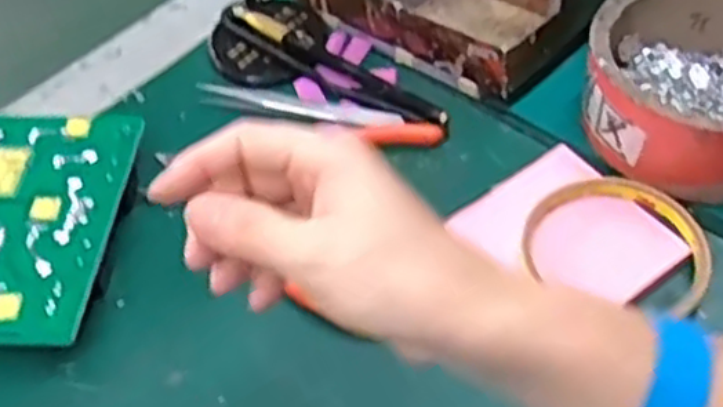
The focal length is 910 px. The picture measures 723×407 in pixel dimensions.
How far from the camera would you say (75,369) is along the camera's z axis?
0.412m

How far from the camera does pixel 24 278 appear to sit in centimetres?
41.7

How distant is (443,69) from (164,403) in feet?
0.736

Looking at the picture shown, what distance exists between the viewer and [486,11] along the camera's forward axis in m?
0.492

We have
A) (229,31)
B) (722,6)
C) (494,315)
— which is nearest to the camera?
(494,315)

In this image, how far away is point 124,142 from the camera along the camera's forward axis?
46.7 cm

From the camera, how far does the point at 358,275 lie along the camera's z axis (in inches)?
10.81

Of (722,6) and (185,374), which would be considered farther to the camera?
(722,6)

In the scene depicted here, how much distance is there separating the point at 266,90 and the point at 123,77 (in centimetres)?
8.7

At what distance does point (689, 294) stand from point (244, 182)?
0.212m

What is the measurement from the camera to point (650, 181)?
0.438 meters

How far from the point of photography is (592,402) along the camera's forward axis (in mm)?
293

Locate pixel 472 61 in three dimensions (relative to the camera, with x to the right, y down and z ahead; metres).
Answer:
(0.059, -0.076, 0.477)

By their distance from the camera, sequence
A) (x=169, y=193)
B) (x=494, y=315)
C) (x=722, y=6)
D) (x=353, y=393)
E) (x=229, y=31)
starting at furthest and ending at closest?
(x=229, y=31) → (x=722, y=6) → (x=353, y=393) → (x=169, y=193) → (x=494, y=315)

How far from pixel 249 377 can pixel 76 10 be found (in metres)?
0.320

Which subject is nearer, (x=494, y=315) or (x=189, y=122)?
(x=494, y=315)

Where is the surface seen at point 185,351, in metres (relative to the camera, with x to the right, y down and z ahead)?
(-0.076, 0.064, 0.413)

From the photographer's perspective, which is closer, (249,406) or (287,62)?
(249,406)

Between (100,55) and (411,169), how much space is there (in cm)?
20.7

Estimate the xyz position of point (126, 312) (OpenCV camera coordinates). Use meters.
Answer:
(-0.106, 0.048, 0.426)

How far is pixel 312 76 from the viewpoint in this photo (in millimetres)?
513

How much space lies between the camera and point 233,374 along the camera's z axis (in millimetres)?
403

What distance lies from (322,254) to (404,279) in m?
0.026
